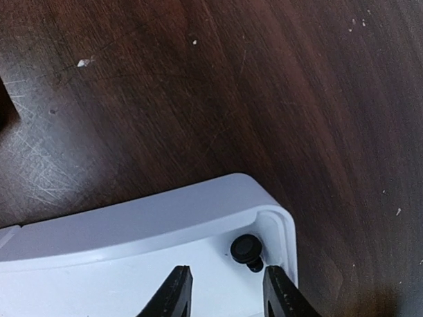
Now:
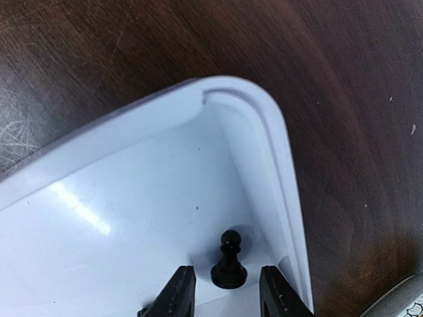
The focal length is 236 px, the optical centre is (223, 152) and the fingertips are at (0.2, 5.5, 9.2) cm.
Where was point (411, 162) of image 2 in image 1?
[394, 235]
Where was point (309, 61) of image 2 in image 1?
[331, 169]
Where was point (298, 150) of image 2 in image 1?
[313, 226]
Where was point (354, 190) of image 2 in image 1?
[346, 254]
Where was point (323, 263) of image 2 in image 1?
[316, 305]
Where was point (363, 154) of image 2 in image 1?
[356, 229]
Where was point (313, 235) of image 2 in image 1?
[312, 283]
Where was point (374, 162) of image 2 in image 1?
[364, 235]
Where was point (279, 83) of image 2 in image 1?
[310, 183]
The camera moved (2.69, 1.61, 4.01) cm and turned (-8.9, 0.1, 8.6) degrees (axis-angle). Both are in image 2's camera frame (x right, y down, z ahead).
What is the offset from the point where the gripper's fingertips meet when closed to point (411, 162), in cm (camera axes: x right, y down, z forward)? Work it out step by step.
In image 1: (394, 235)
Lens distortion: too large to triangulate
Estimated depth ≈ 11.5 cm
Right of the camera ≈ 11.8 cm
Down from the camera ≈ 0.7 cm
From the fingertips = (right, down, depth) − fingertips = (11.8, 0.7, 11.5) − (0.2, 5.5, 9.2) = (11.6, -4.8, 2.3) cm
Between the fingers? no
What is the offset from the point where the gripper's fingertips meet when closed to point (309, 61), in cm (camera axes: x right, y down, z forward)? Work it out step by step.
In image 1: (331, 169)
Lens distortion: too large to triangulate
Estimated depth ≈ 8.1 cm
Right of the camera ≈ 3.3 cm
Down from the camera ≈ -3.5 cm
From the fingertips = (right, down, depth) − fingertips = (3.3, -3.5, 8.1) − (0.2, 5.5, 9.2) = (3.1, -9.0, -1.1) cm
Between the fingers? no
